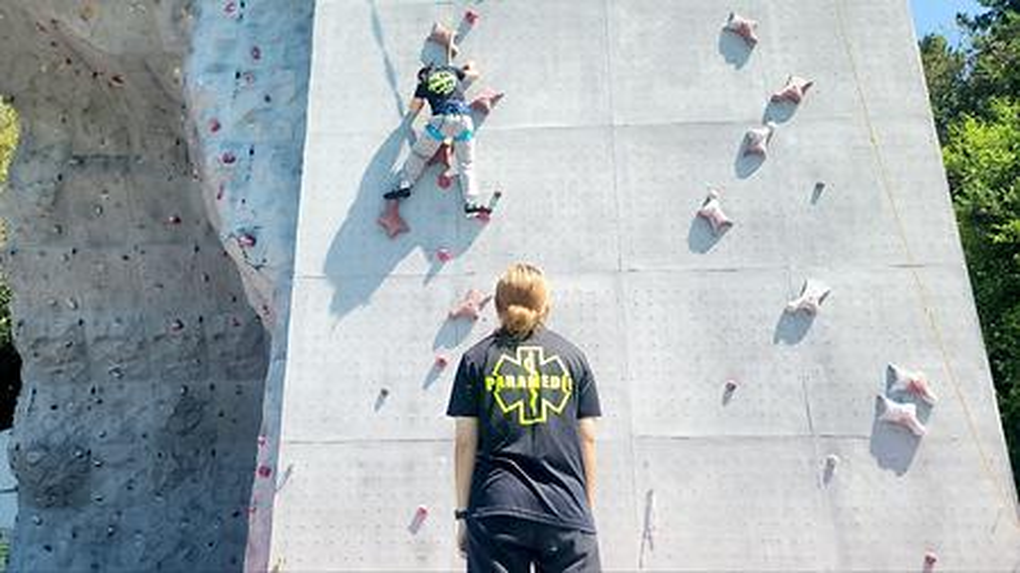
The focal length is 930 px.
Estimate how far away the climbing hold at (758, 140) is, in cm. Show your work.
Opposite edges: (763, 125), (762, 157)
Actual size: about 15.7 cm
Size in pixels = sqrt((763 - 762)^2 + (157 - 125)^2) = 32 px
Distance from the camera = focal length * actual size / size in pixels = 930 * 15.7 / 32 = 456.3 cm
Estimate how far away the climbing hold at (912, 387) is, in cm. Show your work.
Opposite edges: (889, 380), (936, 397)
Actual size: about 22.4 cm
Size in pixels = sqrt((936 - 889)^2 + (397 - 380)^2) = 50 px
Distance from the camera = focal length * actual size / size in pixels = 930 * 22.4 / 50 = 416.6 cm
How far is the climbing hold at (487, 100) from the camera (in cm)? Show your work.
Opposite edges: (497, 90), (476, 111)
Actual size: about 14.9 cm
Size in pixels = sqrt((497 - 476)^2 + (111 - 90)^2) = 30 px
Distance from the camera = focal length * actual size / size in pixels = 930 * 14.9 / 30 = 461.9 cm
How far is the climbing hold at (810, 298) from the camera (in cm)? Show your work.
Opposite edges: (819, 279), (793, 312)
Actual size: about 19.5 cm
Size in pixels = sqrt((819 - 793)^2 + (312 - 279)^2) = 42 px
Distance from the camera = focal length * actual size / size in pixels = 930 * 19.5 / 42 = 431.8 cm
